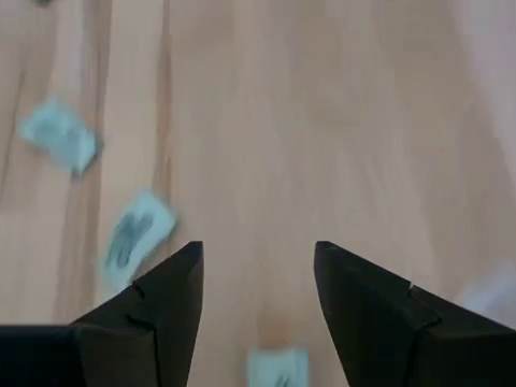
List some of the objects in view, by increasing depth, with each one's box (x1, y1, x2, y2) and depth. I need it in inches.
- light blue paper piece: [101, 190, 176, 297]; 8.0 in
- light blue paper piece: [20, 99, 100, 175]; 9.3 in

